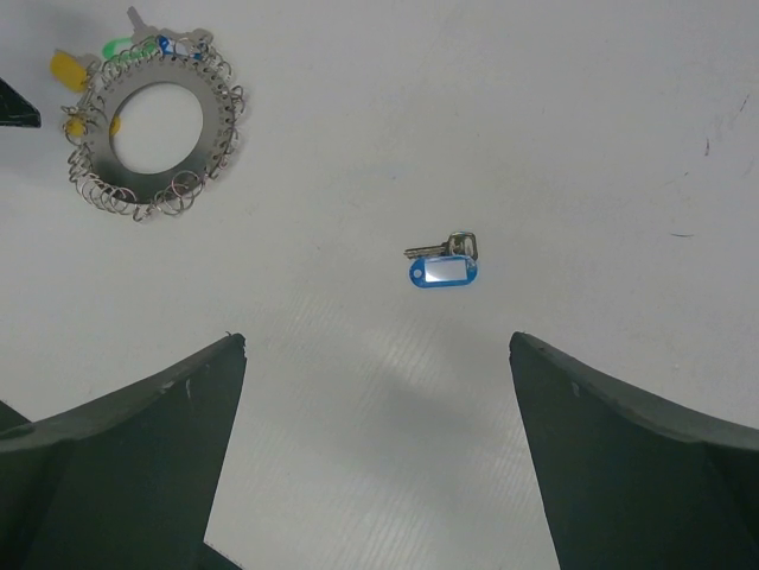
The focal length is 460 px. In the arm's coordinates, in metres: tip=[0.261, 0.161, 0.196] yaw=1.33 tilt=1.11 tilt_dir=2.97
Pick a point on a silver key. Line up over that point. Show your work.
Silver key: at (463, 242)
Spot straight below the gripper: (417, 372)
Offset right in the picture: about 0.036 m
Offset up in the picture: about 0.093 m
Picture right, in the arm's axes = (cos(yaw), sin(yaw)) = (cos(1.33), sin(1.33)) = (0.238, 0.971)
Picture up, in the arm's axes = (-sin(yaw), cos(yaw)) = (-0.971, 0.238)
Move = offset right * picture right + offset up * picture up = 0.036 * (0.238, 0.971) + 0.093 * (-0.971, 0.238) = (-0.082, 0.057) m
New position = tip + move = (0.261, 0.161) + (-0.082, 0.057) = (0.179, 0.218) m
Distance to move = sqrt((-0.082)^2 + 0.057^2) = 0.100 m
Lined up before the move (within 0.02 m)? 0.100 >= 0.02, so no
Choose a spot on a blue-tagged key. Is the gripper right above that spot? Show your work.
Blue-tagged key: at (446, 270)
Spot straight below the gripper: (417, 372)
Offset right in the picture: about 0.023 m
Offset up in the picture: about 0.073 m
Picture right, in the arm's axes = (cos(yaw), sin(yaw)) = (cos(1.33), sin(1.33)) = (0.238, 0.971)
Picture up, in the arm's axes = (-sin(yaw), cos(yaw)) = (-0.971, 0.238)
Move = offset right * picture right + offset up * picture up = 0.023 * (0.238, 0.971) + 0.073 * (-0.971, 0.238) = (-0.065, 0.040) m
New position = tip + move = (0.261, 0.161) + (-0.065, 0.040) = (0.196, 0.201) m
Distance to move = sqrt((-0.065)^2 + 0.040^2) = 0.076 m
Lined up (within 0.02 m)? 0.076 >= 0.02, so no
